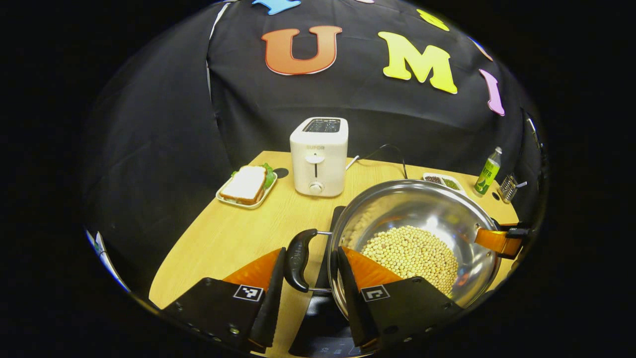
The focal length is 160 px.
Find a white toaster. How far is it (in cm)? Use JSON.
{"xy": [319, 139], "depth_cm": 28.9}
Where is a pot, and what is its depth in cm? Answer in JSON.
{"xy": [420, 204], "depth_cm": 22.5}
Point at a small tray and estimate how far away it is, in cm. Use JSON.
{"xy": [219, 198], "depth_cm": 34.3}
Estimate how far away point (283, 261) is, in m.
0.117
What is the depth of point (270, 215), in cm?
32.3
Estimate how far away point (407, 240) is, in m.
0.203
